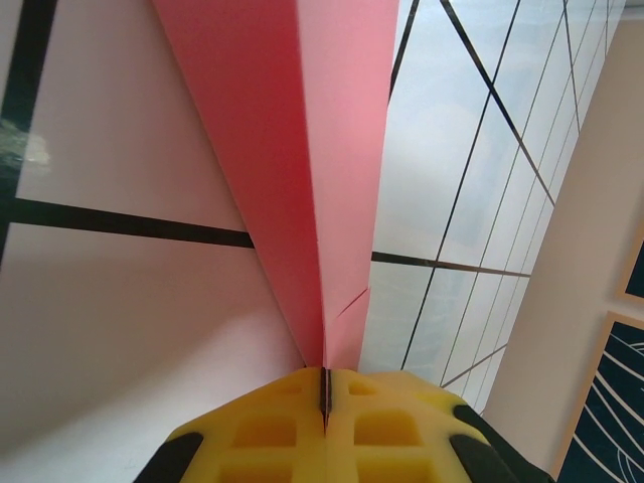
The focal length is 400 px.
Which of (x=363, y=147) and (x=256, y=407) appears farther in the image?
(x=363, y=147)

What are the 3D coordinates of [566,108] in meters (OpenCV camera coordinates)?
(0.250, -0.138, 0.400)

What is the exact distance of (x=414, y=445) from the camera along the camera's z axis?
0.211 feet

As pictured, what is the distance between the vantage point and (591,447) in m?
0.550

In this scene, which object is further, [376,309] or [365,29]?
[376,309]

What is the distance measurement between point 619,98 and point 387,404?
2.258ft

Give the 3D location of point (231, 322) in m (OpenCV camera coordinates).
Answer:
(-0.024, 0.021, 0.108)

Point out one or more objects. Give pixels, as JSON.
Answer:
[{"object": "folded paper", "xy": [312, 151]}]

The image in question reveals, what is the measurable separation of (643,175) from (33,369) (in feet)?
2.295

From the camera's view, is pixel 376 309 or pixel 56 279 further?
pixel 376 309

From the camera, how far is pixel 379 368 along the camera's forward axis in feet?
0.670

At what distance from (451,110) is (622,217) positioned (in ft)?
1.713

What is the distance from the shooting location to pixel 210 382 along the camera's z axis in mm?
108

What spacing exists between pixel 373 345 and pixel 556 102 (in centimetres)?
30.9

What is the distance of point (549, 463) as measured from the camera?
572mm

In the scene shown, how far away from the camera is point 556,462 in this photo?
567 millimetres

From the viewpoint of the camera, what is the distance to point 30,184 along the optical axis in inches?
2.47

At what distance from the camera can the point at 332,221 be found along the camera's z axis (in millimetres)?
118
